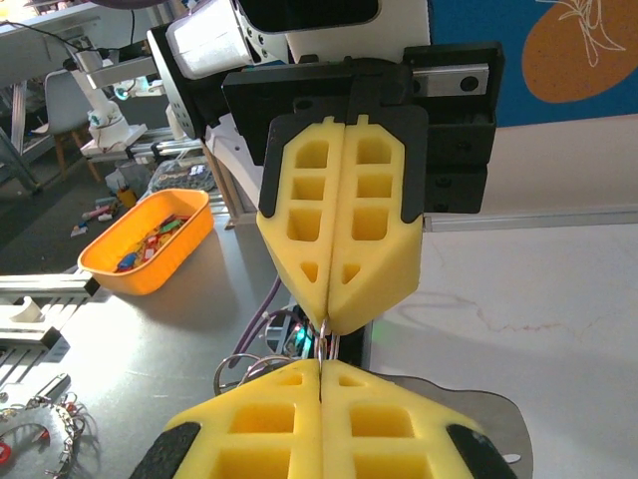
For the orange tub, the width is 24.4 centimetres.
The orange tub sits 70.9 centimetres from the camera.
